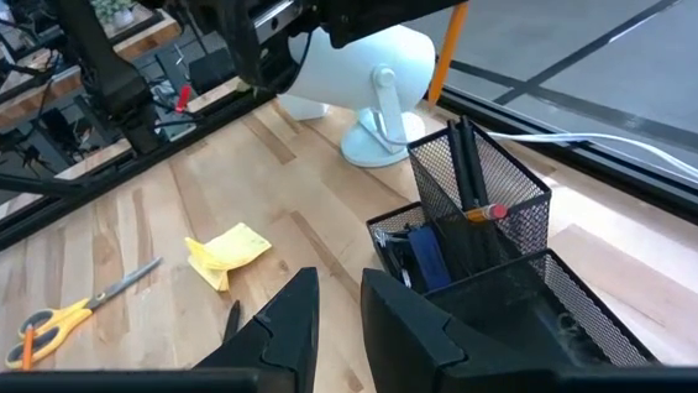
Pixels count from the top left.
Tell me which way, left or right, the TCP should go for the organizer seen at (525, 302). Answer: right
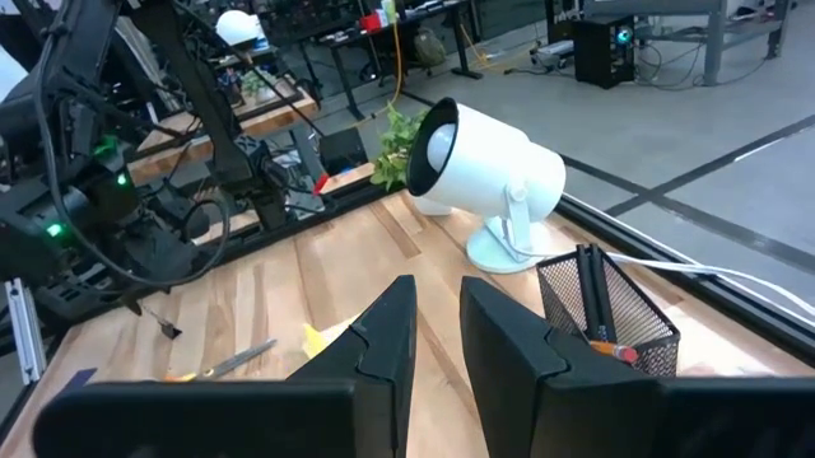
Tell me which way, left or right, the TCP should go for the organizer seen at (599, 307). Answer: right
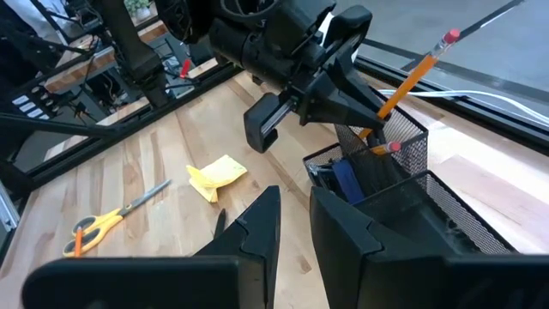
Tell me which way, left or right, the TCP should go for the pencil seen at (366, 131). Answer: right
